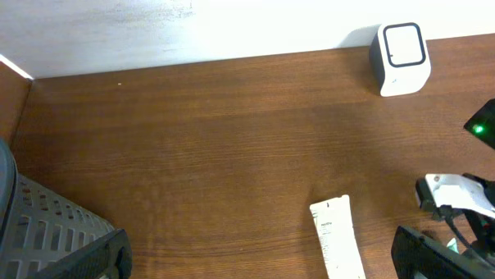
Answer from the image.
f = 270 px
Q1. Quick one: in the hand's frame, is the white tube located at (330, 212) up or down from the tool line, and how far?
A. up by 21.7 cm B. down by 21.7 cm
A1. B

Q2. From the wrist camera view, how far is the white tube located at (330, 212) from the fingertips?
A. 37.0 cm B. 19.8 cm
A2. A

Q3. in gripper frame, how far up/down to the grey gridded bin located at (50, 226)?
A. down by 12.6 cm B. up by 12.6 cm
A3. A

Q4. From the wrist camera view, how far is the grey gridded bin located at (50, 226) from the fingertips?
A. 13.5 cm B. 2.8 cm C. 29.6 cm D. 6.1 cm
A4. C

